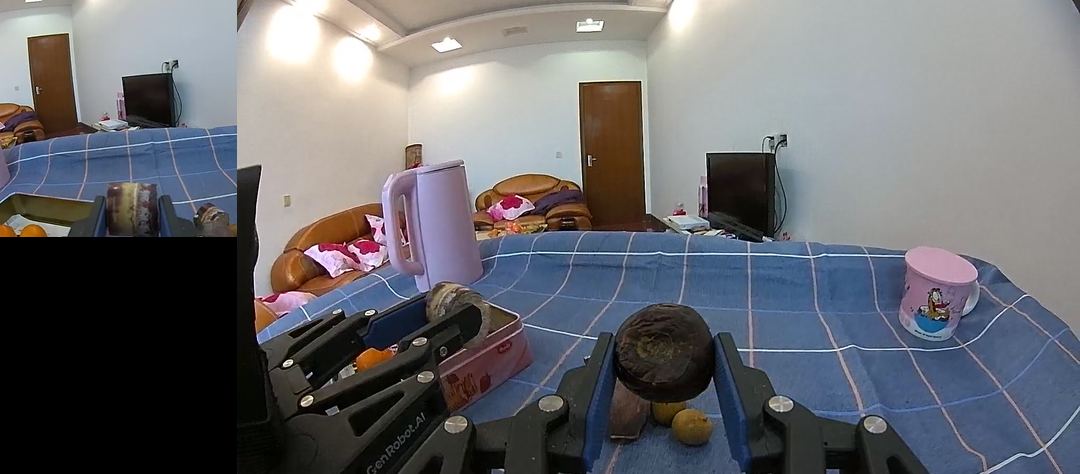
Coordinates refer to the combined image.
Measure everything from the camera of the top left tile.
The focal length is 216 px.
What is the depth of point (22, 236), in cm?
21.1
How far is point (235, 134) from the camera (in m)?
0.447
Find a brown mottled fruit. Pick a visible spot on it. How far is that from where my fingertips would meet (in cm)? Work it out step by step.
Where the fingertips would meet: at (131, 203), depth ≈ 13.1 cm
Brown mottled fruit: at (133, 209), depth ≈ 10.9 cm
Forward = object depth − fingertip depth = 10.9 − 13.1 = -2.2 cm
Right of the fingertips ≈ 0.1 cm
Down from the fingertips ≈ -0.2 cm
Total distance = √(forward² + right² + down²) = √((-2.2)² + 0.1² + (-0.2)²) = 2.2 cm
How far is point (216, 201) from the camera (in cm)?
29.9
